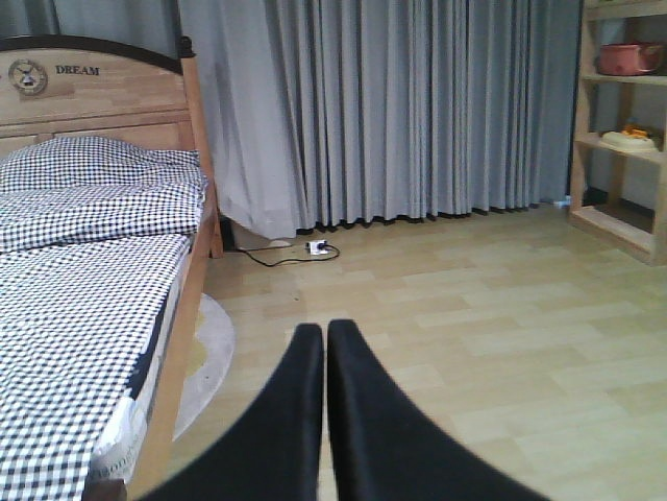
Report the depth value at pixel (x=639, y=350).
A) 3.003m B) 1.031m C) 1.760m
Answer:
C)
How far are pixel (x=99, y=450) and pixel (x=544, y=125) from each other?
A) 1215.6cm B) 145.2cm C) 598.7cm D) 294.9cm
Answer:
D)
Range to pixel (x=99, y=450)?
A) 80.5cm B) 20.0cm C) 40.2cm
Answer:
A)
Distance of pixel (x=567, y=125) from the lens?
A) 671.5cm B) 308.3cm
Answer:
B)
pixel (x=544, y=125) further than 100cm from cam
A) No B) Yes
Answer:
B)
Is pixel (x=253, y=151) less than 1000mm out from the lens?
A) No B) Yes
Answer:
A)
